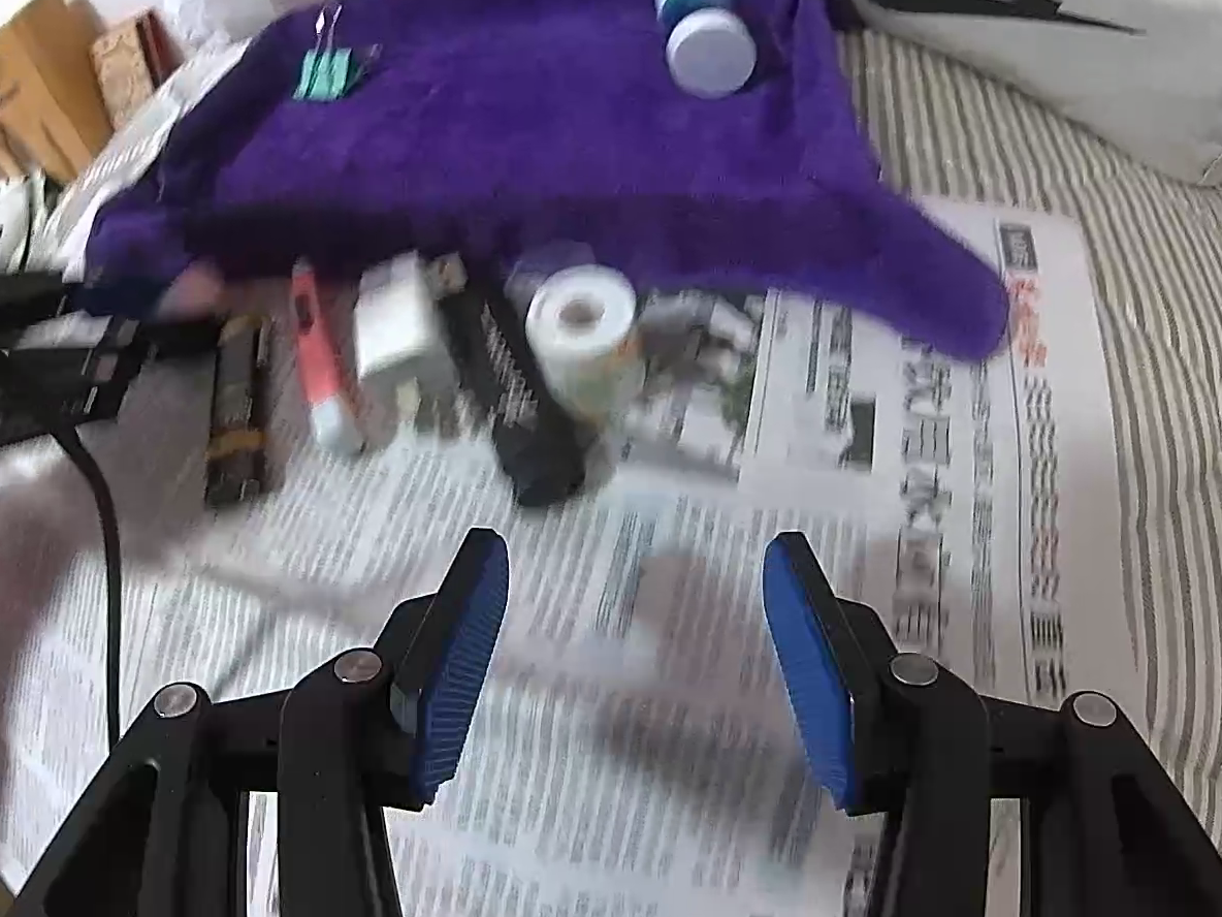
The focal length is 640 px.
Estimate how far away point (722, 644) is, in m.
0.14
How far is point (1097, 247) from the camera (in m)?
0.20
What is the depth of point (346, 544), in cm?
16.6
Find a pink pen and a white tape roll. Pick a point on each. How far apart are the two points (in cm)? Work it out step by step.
Pink pen: at (333, 419), depth ≈ 17.4 cm
White tape roll: at (580, 321), depth ≈ 17.3 cm
Offset across the image ≈ 8.0 cm
Depth offset = 17.4 - 17.3 = 0.1 cm
Straight-line distance = sqrt(offset across the image^2 + depth offset^2) = sqrt(8.0^2 + 0.1^2) = 8.0 cm
